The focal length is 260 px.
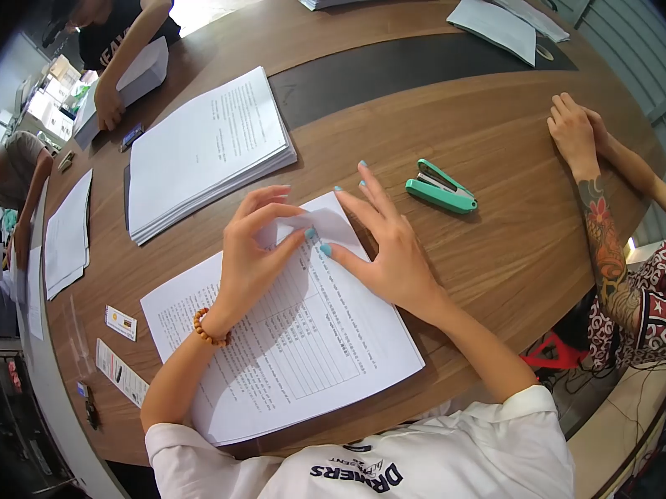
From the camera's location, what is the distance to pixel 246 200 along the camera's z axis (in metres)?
0.252

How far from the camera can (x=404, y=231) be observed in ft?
0.770

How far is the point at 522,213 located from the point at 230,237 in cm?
37.2

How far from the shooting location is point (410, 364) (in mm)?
237

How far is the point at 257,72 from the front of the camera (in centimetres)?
35.6

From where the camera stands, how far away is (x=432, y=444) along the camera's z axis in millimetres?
188

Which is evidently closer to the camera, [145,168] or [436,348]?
[436,348]

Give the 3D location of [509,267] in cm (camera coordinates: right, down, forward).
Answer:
(23.3, 2.3, 28.1)

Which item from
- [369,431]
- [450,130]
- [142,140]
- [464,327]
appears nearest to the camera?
[464,327]

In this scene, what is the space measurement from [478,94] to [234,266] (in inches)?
17.39

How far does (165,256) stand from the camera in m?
0.337

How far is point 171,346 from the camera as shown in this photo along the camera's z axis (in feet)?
0.866

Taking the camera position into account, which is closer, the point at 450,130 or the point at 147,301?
the point at 147,301

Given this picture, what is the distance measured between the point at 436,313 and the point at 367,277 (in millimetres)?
75

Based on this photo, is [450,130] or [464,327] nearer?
[464,327]

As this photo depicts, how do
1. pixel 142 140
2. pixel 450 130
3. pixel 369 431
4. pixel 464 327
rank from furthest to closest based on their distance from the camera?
1. pixel 142 140
2. pixel 450 130
3. pixel 369 431
4. pixel 464 327

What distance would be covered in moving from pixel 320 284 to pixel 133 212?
35.2cm

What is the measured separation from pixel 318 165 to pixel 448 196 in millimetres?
173

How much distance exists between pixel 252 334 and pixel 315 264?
0.340 ft

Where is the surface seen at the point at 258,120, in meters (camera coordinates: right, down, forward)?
(-0.112, -0.191, 0.337)

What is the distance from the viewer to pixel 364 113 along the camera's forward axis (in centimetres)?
33.7

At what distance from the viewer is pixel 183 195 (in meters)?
0.331

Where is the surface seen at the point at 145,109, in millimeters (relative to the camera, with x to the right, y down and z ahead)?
(-427, -315, 398)
